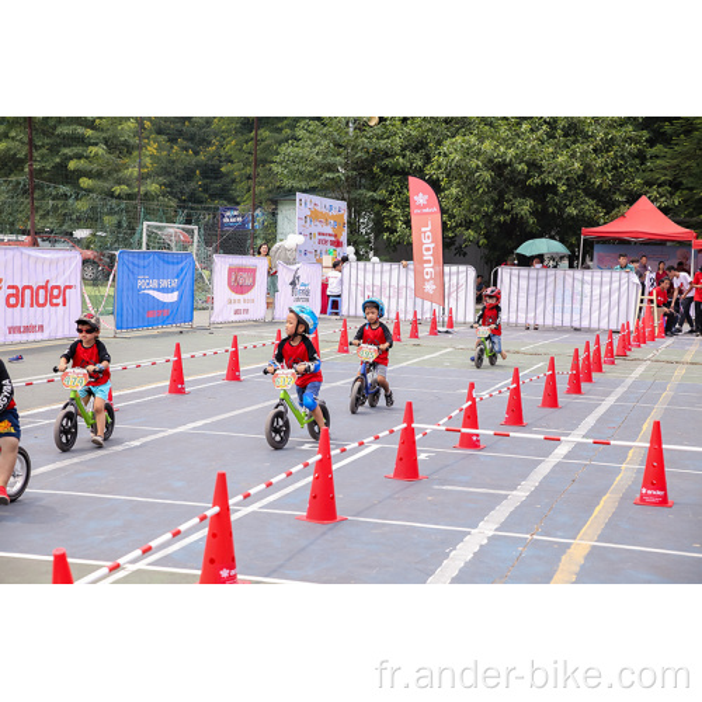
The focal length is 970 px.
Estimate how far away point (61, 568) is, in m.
4.895
